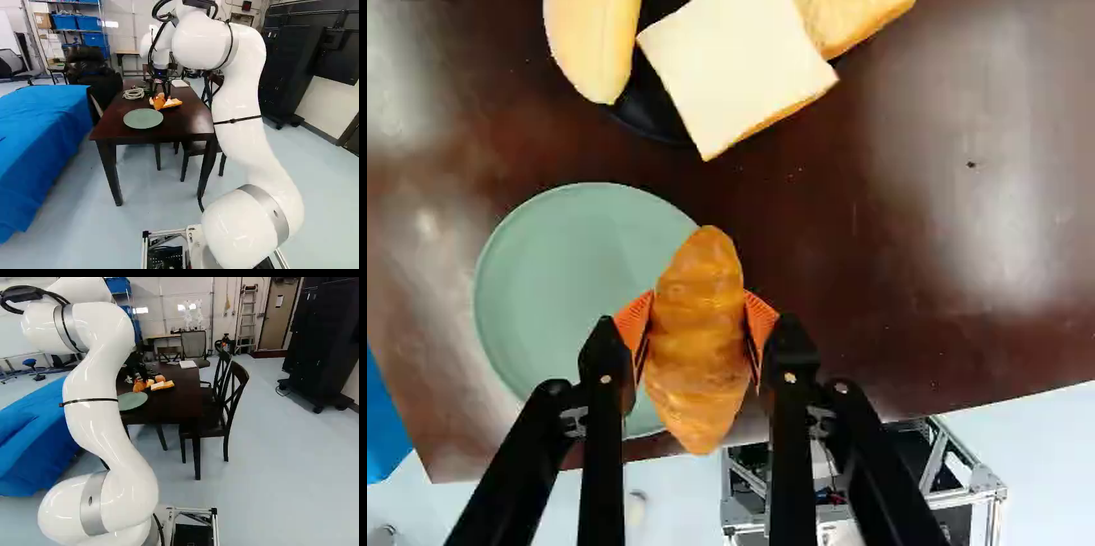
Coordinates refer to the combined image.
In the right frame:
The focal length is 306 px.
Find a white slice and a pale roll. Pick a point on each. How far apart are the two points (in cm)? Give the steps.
White slice: pixel (740, 53), depth ≈ 21.8 cm
Pale roll: pixel (593, 17), depth ≈ 20.5 cm
Gap across the image ≈ 10.2 cm
Depth gap = 21.8 - 20.5 = 1.3 cm
Distance = sqrt(gap across the image^2 + depth gap^2) = sqrt(10.2^2 + 1.3^2) = 10.3 cm
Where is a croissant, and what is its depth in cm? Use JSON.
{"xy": [699, 365], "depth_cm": 15.7}
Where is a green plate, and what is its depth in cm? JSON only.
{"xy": [553, 289], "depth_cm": 29.9}
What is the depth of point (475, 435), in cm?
34.9
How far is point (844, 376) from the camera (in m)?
0.307
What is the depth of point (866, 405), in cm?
11.2
